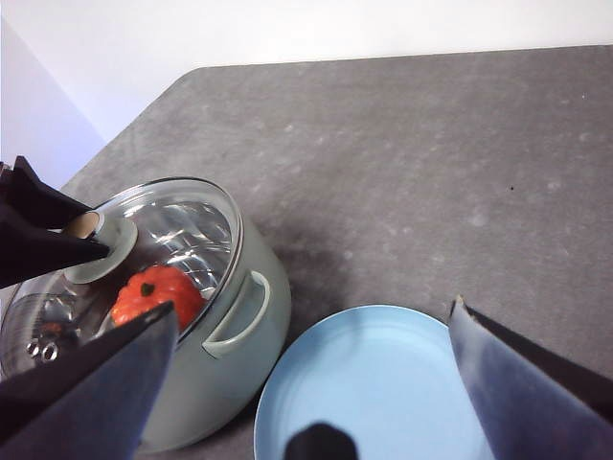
Input: Nudging the lid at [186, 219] so it sits further from the image's vertical centre line means moving it which way, right or left?
Output: left
Input: From the camera's perspective, if the gripper moves sideways to knock the pumpkin aside, is the gripper side closest to the pumpkin its right or left?
Output: left
Input: If air were blown at the pumpkin from the outside inward toward the photo's middle, which way would the pumpkin be pushed, right or left?
Output: right
